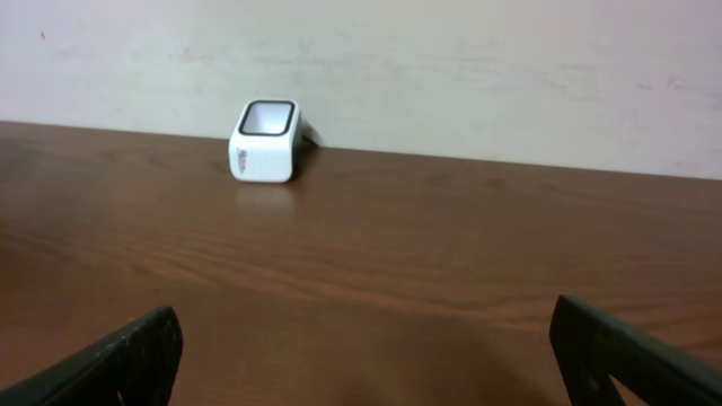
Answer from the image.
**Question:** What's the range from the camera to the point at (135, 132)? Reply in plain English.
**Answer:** Roughly 0.669 metres from the viewpoint.

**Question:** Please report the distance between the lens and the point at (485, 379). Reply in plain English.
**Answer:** Depth: 0.257 metres.

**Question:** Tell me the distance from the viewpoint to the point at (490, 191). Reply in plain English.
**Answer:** It's roughly 0.487 metres from the lens.

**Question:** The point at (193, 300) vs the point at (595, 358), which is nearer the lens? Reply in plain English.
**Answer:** I'd say the point at (595, 358).

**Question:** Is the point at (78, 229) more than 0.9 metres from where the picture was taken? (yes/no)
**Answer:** no

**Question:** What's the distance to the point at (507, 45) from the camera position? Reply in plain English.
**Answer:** Maybe 0.492 metres.

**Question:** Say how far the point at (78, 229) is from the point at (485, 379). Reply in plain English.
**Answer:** It comes to 0.443 metres.

